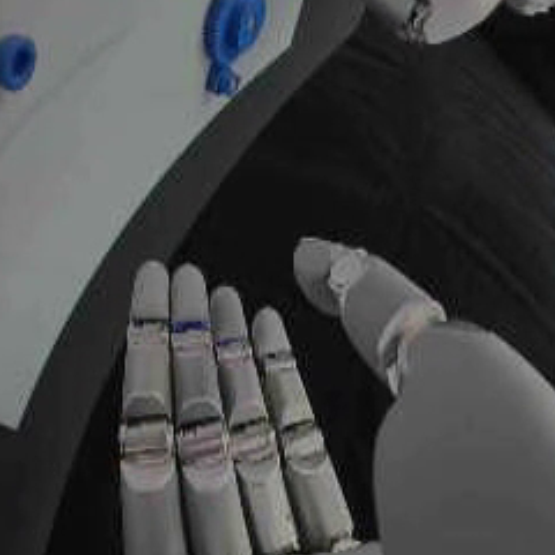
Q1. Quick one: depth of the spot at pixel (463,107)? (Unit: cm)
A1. 131.1 centimeters

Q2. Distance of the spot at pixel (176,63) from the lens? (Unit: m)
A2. 0.191 meters

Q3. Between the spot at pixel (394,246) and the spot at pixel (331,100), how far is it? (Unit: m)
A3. 0.490 meters

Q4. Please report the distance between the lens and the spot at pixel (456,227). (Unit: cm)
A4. 92.6 centimeters

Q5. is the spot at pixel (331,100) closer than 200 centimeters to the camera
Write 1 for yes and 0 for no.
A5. 1

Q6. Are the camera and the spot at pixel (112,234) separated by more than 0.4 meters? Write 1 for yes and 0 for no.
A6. 0

